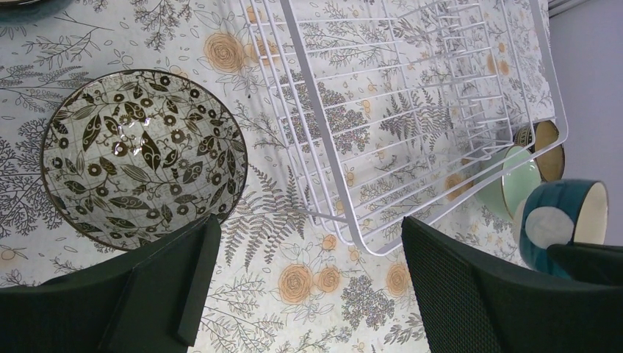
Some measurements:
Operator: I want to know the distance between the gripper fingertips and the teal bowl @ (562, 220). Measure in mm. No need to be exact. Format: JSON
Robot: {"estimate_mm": 288}
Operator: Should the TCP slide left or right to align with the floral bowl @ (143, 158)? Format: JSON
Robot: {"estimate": "left"}
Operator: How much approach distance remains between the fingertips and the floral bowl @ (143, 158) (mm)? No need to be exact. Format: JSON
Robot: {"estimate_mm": 83}
